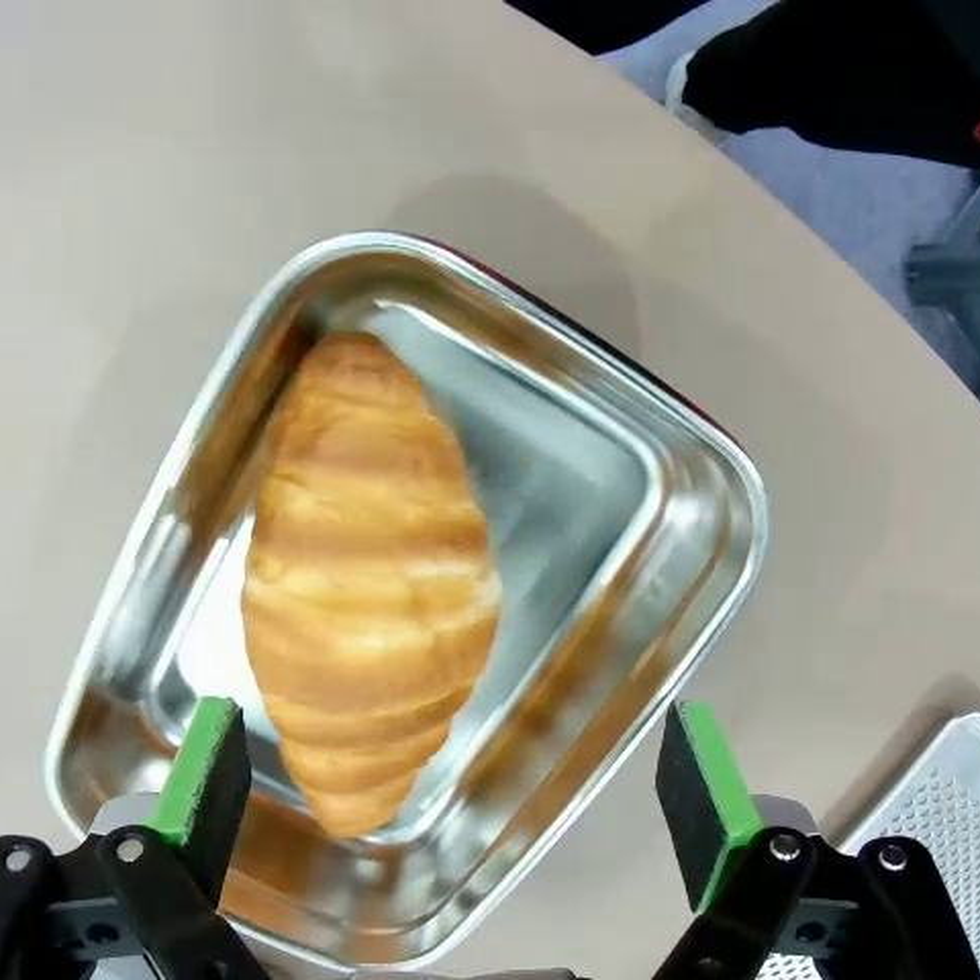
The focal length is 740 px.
To centre the square steel container @ (x=699, y=535) in the photo, should the square steel container @ (x=699, y=535) be slid left or right, as seen from the camera? -> left
If you pull the square steel container @ (x=699, y=535) toward the centre of the photo, on which side of it are you, right or left? -> left
